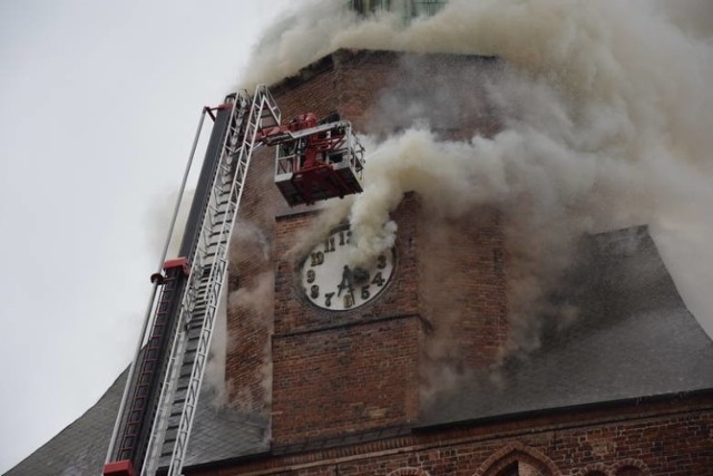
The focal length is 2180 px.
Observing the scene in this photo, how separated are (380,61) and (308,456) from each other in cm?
825

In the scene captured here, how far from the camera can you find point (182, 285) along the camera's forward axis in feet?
119

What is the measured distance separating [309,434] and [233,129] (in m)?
5.95

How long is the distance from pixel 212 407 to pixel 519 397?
630 centimetres

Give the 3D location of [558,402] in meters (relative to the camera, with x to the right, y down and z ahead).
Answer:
(3.24, 2.64, 34.97)

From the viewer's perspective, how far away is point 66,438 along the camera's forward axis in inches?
1599

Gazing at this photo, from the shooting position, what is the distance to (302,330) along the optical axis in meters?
37.8

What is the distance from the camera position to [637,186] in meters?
40.2

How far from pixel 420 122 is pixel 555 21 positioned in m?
3.85

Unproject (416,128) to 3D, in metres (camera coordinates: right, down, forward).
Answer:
(1.08, -1.98, 39.66)

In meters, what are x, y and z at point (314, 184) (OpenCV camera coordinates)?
(-0.73, -0.94, 38.38)

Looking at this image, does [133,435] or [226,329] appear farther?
[226,329]

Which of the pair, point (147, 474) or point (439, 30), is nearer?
point (147, 474)

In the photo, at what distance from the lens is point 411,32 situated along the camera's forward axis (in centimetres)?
4066

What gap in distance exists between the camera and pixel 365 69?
40.6 metres

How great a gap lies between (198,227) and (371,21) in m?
6.34

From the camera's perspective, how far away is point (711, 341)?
3531 centimetres

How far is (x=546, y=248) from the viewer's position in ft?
128

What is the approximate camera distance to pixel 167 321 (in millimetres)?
35406

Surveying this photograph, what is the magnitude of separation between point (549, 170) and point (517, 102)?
160cm
